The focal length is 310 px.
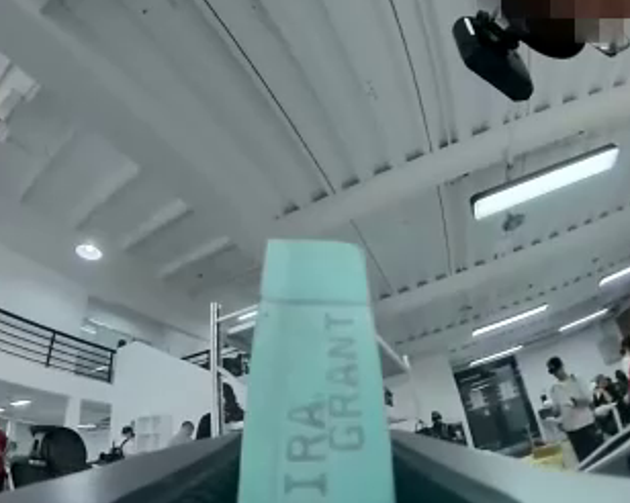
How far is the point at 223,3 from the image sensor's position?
115.5 cm

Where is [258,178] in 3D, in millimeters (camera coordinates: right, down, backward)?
(-371, -487, -2013)

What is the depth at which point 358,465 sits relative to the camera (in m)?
0.065

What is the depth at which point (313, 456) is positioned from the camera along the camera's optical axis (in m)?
0.068

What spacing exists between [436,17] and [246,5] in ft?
3.020

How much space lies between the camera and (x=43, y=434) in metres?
0.907

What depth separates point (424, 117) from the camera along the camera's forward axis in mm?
1804

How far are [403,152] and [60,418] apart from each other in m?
7.322

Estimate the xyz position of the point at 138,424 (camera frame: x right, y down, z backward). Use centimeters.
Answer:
(-320.6, 309.9, -457.5)

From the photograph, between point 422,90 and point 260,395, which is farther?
point 422,90

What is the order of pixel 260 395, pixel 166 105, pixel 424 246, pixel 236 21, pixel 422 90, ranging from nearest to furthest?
pixel 260 395 < pixel 236 21 < pixel 166 105 < pixel 422 90 < pixel 424 246

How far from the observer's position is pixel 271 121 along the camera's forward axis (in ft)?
5.589

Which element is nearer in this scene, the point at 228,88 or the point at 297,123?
the point at 228,88

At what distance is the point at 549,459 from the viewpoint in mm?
2073

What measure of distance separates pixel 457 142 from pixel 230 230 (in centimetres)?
164.0

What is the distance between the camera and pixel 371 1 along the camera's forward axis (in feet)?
4.066

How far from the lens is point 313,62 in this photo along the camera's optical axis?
1.463 meters

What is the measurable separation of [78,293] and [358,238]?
21.195ft

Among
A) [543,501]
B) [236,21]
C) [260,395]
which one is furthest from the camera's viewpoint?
[236,21]

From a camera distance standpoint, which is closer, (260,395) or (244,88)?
(260,395)

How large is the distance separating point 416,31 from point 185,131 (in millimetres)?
1305

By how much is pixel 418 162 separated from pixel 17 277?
276.83 inches

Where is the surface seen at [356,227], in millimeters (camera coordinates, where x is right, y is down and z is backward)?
(353, -200, -2583)
